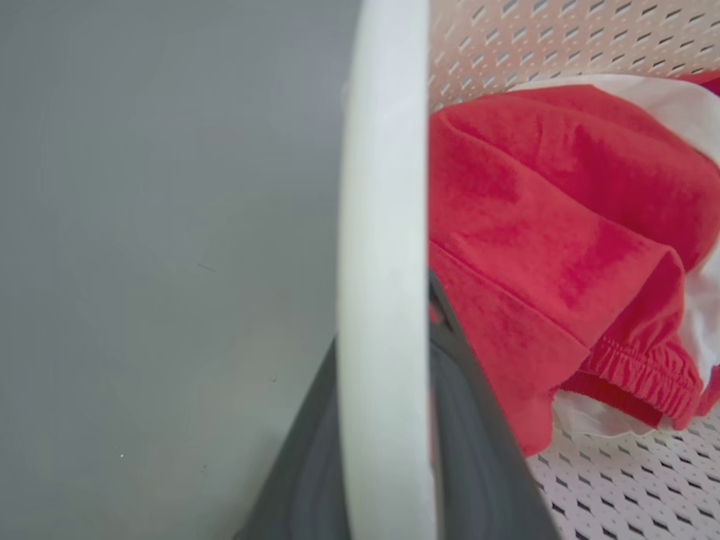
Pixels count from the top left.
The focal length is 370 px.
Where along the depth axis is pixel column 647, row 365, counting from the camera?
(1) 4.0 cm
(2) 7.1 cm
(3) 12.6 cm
3
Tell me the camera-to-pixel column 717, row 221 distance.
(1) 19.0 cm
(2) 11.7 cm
2
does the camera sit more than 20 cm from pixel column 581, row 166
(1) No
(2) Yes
1
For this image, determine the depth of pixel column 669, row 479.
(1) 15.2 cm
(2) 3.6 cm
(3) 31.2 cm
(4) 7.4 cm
1
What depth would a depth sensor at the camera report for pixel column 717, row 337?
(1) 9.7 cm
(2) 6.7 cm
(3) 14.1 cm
3
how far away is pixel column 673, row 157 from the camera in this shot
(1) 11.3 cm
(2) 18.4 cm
1
